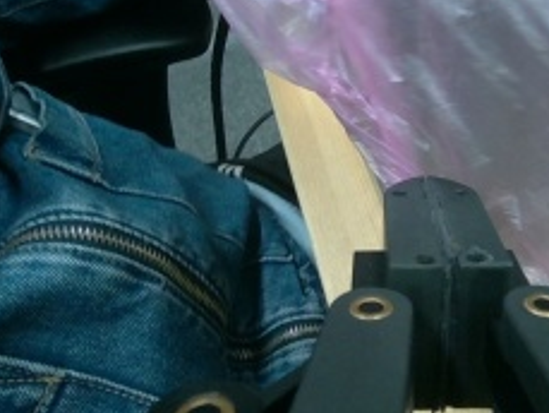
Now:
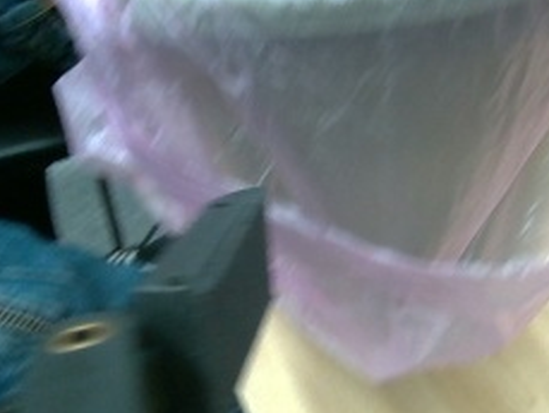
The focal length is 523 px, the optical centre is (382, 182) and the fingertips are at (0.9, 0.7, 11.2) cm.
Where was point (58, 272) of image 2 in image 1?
[174, 188]
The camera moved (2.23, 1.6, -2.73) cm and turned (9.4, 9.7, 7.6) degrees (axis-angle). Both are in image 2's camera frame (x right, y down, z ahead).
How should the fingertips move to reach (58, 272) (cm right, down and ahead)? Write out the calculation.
In image 1: (174, 188)
Lens distortion: small
Corrected for the turn = (174, 188) rotated by (-9.4, -9.7, -7.6) degrees = (66, 316)
Parallax in y = 316 - 272 = 44 px
Pixels from centre = 316 - 182 = 134 px
Depth = (focal length × move down - pixels from centre × move ahead) / parallax = (523 × 1.6 - 134 × (-2.73)) / 44 = (836.8 - (-365.82)) / 44 = 1202.62 / 44 = 27.3 cm
Right of the camera ≈ -17.1 cm
Down from the camera ≈ 4.8 cm
From the fingertips = (right, down, depth) - fingertips = (-17.1, 4.8, 27.3) - (0.9, 0.7, 11.2) = (-18.0, 4.1, 16.1) cm
Between the fingers? no
